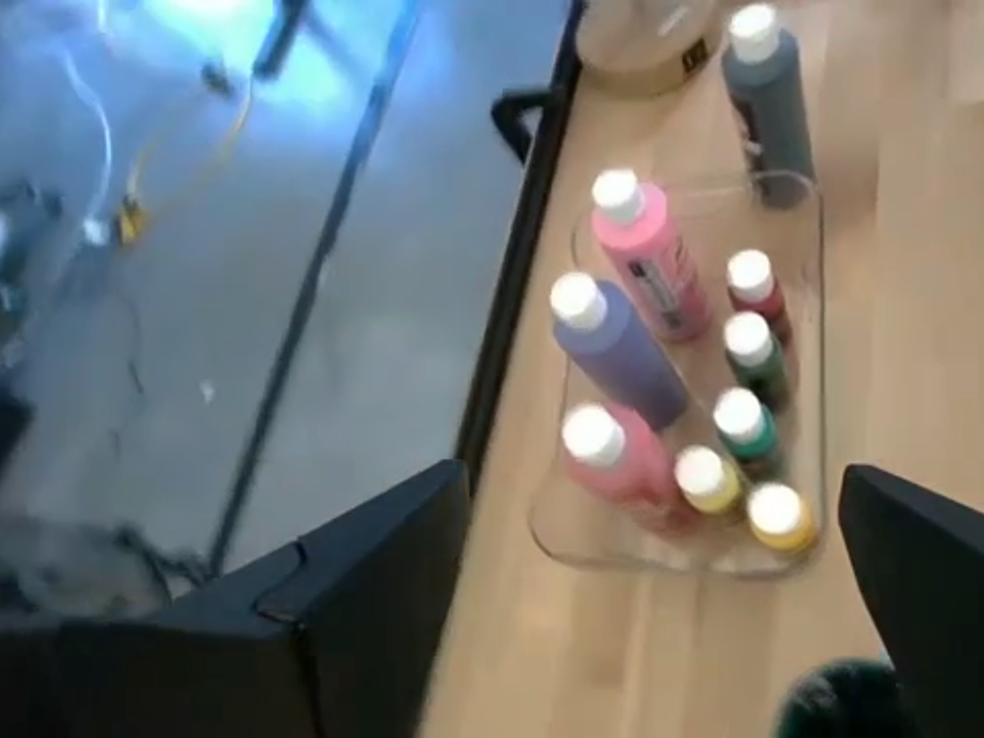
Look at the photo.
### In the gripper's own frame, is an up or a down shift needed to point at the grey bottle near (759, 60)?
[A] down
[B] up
B

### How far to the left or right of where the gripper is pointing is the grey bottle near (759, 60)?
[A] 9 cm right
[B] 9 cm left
A

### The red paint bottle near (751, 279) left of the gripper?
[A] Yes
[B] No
B

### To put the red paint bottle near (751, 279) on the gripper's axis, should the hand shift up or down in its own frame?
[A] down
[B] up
A

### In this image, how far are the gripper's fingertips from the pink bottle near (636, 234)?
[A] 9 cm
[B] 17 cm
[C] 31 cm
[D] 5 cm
C

